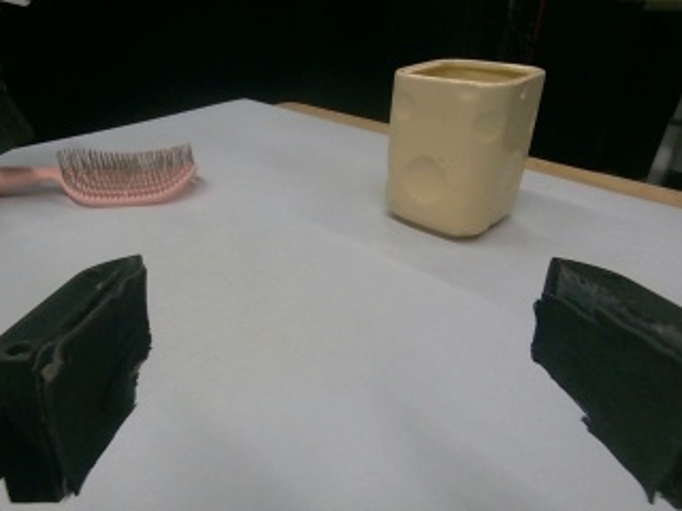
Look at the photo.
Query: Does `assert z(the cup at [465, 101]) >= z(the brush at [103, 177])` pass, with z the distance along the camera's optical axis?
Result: no
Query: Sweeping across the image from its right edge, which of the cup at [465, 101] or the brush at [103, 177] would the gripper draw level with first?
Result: the cup
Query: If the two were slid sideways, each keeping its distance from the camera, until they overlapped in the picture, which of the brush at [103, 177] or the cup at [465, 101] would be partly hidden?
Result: the brush
